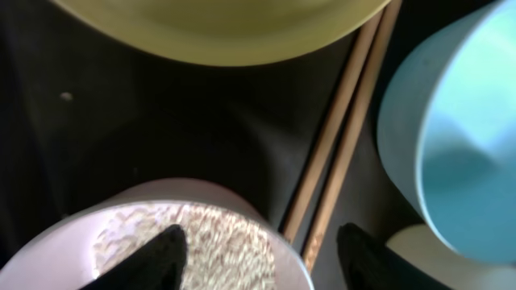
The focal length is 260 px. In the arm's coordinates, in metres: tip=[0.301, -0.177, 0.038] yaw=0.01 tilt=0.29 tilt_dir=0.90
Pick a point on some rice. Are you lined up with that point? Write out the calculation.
Rice: pixel (230, 265)
Spot straight below the gripper: (243, 190)
Gap right in the picture ≈ -0.009 m
Gap up in the picture ≈ -0.030 m
Picture right, in the arm's axes = (cos(yaw), sin(yaw)) = (cos(0.01), sin(0.01)) = (1.000, 0.010)
Picture up, in the arm's axes = (-sin(yaw), cos(yaw)) = (-0.010, 1.000)
Move = gap right · picture right + gap up · picture up = -0.009 · (1.000, 0.010) + (-0.030) · (-0.010, 1.000) = (-0.009, -0.030) m
New position = tip + move = (0.301, -0.177) + (-0.009, -0.030) = (0.292, -0.207) m
Distance to move = √((-0.009)² + (-0.030)²) = 0.031 m
Lined up (within 0.02 m)? 0.031 ≥ 0.02, so no
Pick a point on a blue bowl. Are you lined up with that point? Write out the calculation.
Blue bowl: pixel (447, 119)
Spot straight below the gripper: (243, 190)
Gap right in the picture ≈ 0.111 m
Gap up in the picture ≈ 0.037 m
Picture right, in the arm's axes = (cos(yaw), sin(yaw)) = (cos(0.01), sin(0.01)) = (1.000, 0.010)
Picture up, in the arm's axes = (-sin(yaw), cos(yaw)) = (-0.010, 1.000)
Move = gap right · picture right + gap up · picture up = 0.111 · (1.000, 0.010) + 0.037 · (-0.010, 1.000) = (0.111, 0.038) m
New position = tip + move = (0.301, -0.177) + (0.111, 0.038) = (0.412, -0.139) m
Distance to move = √(0.111² + 0.038²) = 0.117 m
Lined up (within 0.02 m)? 0.117 ≥ 0.02, so no
